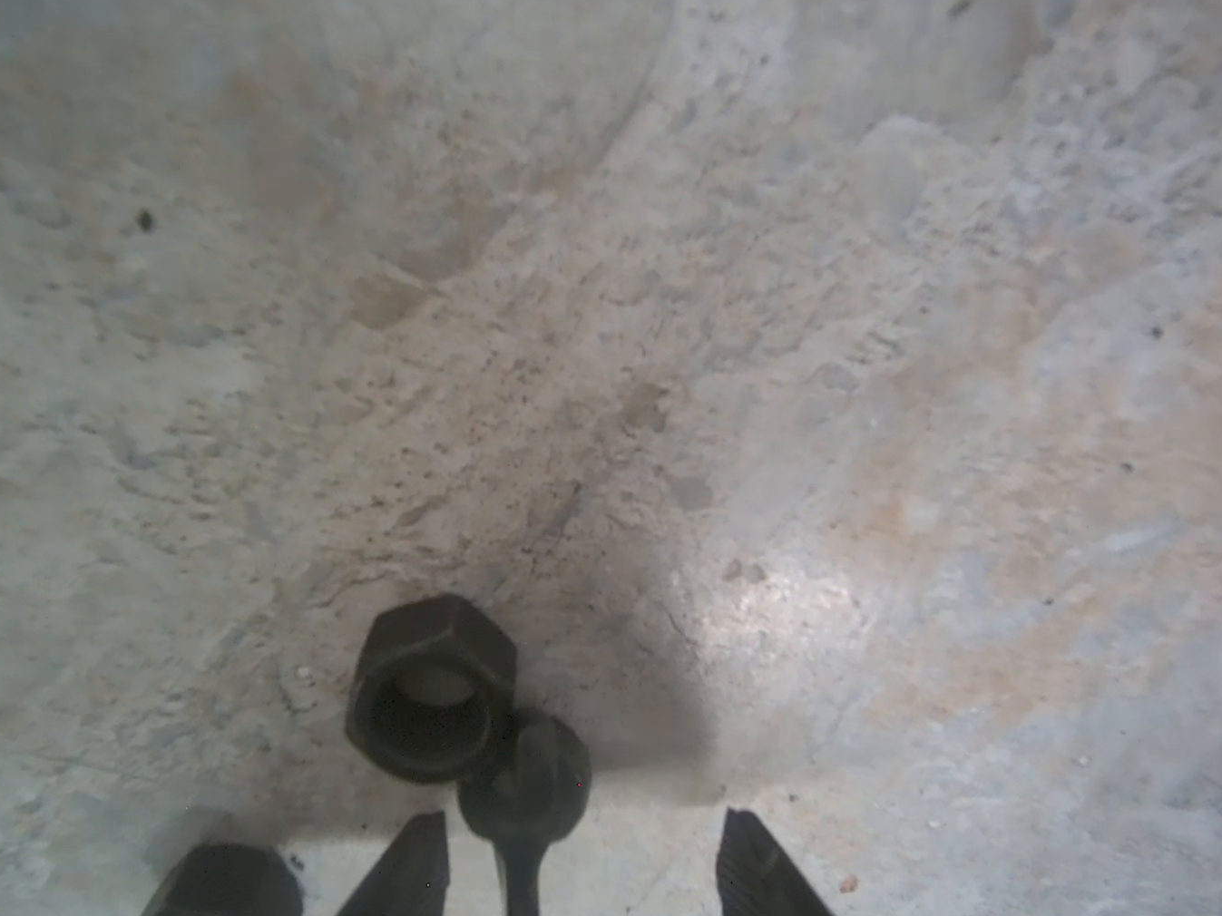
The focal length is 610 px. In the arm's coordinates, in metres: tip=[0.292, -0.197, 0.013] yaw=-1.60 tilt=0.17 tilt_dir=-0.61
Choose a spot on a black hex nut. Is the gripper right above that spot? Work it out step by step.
Black hex nut: pixel (432, 687)
Spot straight below the gripper: (575, 802)
Error right in the picture: about -0.022 m
Error up in the picture: about 0.025 m
Picture right, in the arm's axes = (cos(yaw), sin(yaw)) = (cos(-1.60), sin(-1.60)) = (-0.029, -1.000)
Picture up, in the arm's axes = (-sin(yaw), cos(yaw)) = (1.000, -0.029)
Move = error right * picture right + error up * picture up = -0.022 * (-0.029, -1.000) + 0.025 * (1.000, -0.029) = (0.026, 0.021) m
Goal = tip + move = (0.292, -0.197) + (0.026, 0.021) = (0.318, -0.176) m
Distance to move = sqrt(0.026^2 + 0.021^2) = 0.033 m
Lined up (within 0.02 m)? 0.033 >= 0.02, so no
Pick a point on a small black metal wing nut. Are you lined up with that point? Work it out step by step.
Small black metal wing nut: pixel (524, 787)
Spot straight below the gripper: (575, 802)
Error right in the picture: about -0.008 m
Error up in the picture: about 0.013 m
Picture right, in the arm's axes = (cos(yaw), sin(yaw)) = (cos(-1.60), sin(-1.60)) = (-0.029, -1.000)
Picture up, in the arm's axes = (-sin(yaw), cos(yaw)) = (1.000, -0.029)
Move = error right * picture right + error up * picture up = -0.008 * (-0.029, -1.000) + 0.013 * (1.000, -0.029) = (0.013, 0.008) m
Goal = tip + move = (0.292, -0.197) + (0.013, 0.008) = (0.305, -0.189) m
Distance to move = sqrt(0.013^2 + 0.008^2) = 0.015 m
Lined up (within 0.02 m)? 0.015 < 0.02, so yes
